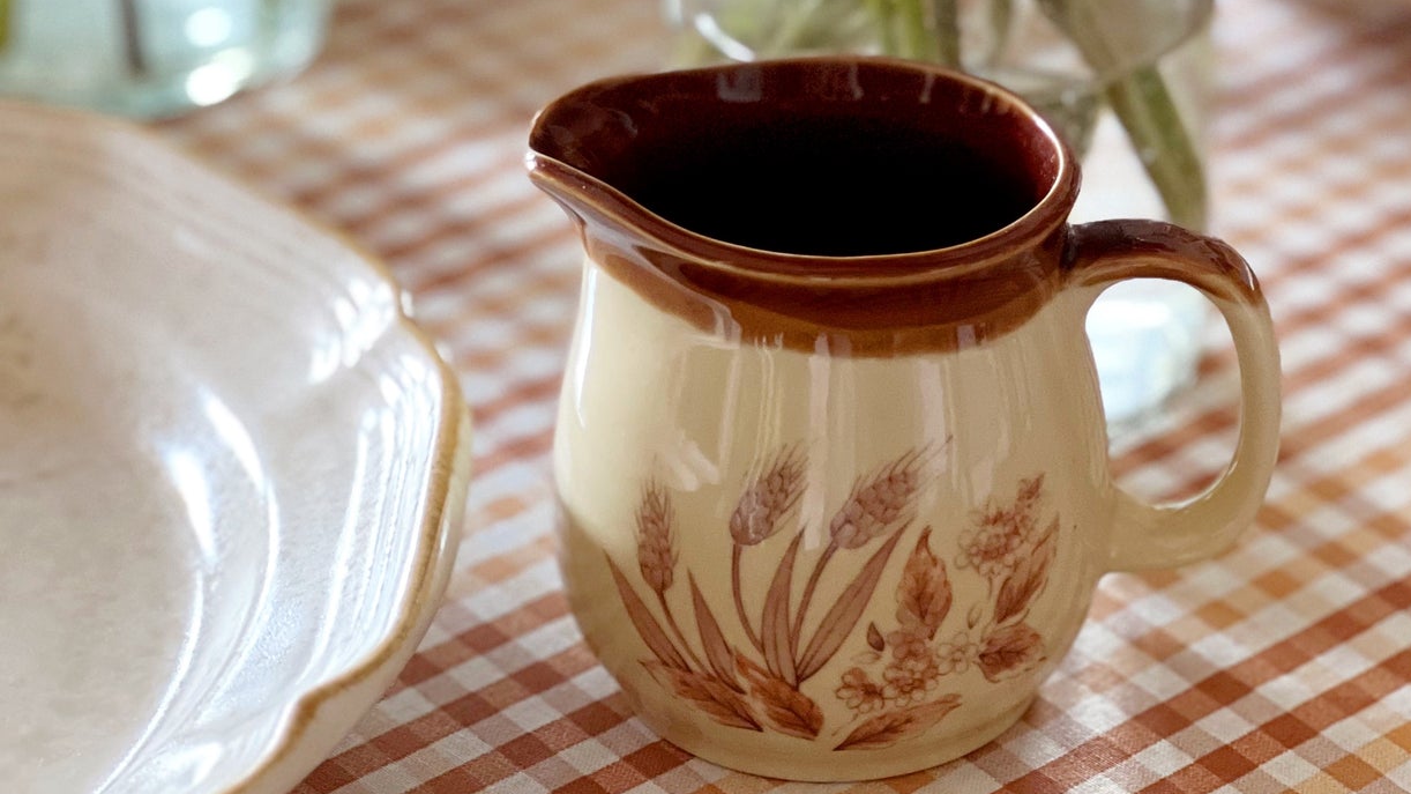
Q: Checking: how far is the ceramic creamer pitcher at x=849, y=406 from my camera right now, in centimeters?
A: 57.9
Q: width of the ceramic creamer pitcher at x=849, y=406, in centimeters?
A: 10.4
